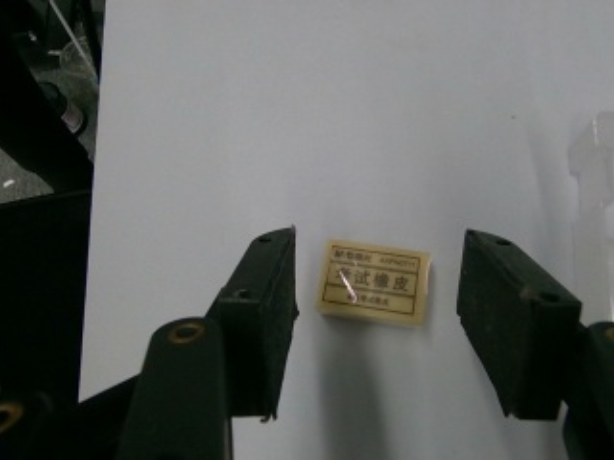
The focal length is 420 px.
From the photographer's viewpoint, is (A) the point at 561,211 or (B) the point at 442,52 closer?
(A) the point at 561,211

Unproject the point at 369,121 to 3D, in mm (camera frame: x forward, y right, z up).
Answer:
(156, 24, 41)

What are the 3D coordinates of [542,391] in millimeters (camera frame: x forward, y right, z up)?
(69, 41, -28)

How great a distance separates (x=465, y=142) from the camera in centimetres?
14.8

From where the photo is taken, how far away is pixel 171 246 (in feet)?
0.50

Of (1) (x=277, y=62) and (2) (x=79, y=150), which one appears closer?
(1) (x=277, y=62)

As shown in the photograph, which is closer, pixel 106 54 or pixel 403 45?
pixel 403 45

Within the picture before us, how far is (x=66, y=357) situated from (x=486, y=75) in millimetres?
265

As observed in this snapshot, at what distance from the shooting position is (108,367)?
143 millimetres

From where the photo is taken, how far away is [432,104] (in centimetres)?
15.5

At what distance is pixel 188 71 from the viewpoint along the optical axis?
0.576 ft

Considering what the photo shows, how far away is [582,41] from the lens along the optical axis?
0.504ft

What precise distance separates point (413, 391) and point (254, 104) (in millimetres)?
120

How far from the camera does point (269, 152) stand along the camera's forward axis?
0.520 feet

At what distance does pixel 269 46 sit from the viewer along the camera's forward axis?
0.17 meters

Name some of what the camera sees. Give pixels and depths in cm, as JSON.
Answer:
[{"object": "small tan eraser", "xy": [373, 282], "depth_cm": 12.5}]

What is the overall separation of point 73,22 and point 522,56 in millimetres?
1203

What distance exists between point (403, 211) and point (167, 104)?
104 millimetres
